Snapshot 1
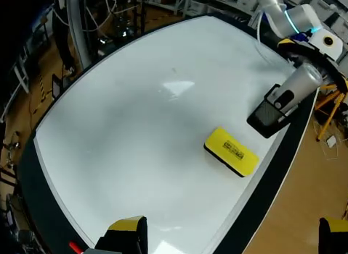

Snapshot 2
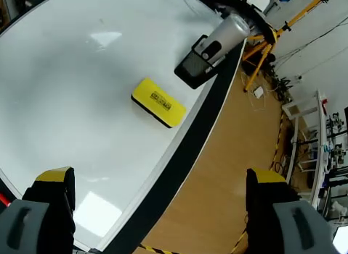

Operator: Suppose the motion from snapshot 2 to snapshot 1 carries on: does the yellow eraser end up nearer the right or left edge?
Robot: right
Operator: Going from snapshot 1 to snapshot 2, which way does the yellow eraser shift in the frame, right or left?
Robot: left
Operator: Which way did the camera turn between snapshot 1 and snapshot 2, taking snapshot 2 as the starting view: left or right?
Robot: left
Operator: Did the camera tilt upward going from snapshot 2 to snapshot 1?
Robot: yes
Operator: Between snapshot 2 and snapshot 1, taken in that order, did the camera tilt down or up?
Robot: up
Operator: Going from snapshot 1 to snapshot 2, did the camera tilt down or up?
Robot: down
